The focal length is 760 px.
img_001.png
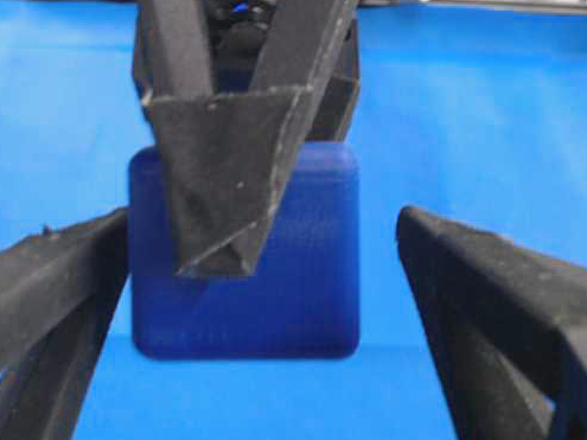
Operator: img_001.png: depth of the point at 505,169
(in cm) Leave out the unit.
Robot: 54.2
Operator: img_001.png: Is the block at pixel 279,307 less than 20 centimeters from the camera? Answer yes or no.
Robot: Yes.
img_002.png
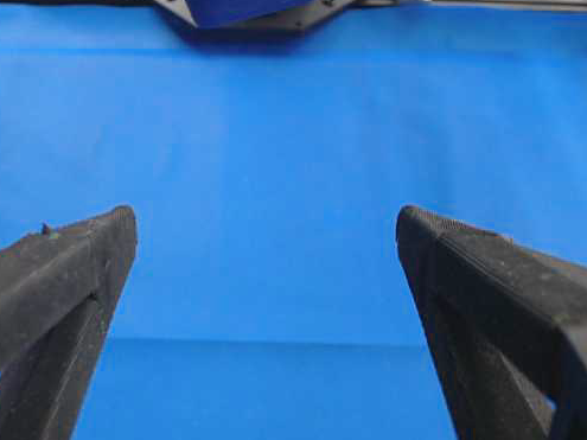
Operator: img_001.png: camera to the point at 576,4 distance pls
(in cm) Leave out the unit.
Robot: 66.2
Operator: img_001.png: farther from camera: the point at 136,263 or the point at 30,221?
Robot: point at 30,221
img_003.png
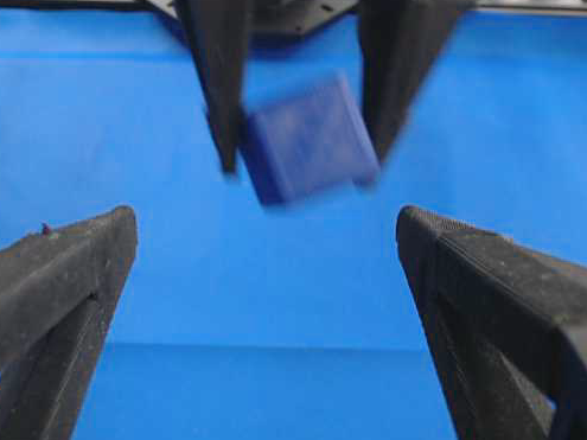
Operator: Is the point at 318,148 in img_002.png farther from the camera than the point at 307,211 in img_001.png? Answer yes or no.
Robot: Yes.
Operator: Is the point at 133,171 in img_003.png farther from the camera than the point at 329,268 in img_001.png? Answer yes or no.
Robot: Yes.
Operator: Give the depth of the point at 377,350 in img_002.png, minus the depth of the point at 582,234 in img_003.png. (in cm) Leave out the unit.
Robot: -6.8
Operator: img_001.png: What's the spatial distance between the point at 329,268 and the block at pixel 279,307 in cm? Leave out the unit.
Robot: 1.0
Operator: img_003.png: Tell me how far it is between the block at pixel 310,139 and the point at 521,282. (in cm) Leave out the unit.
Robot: 9.3
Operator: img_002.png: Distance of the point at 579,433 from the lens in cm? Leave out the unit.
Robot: 9.0
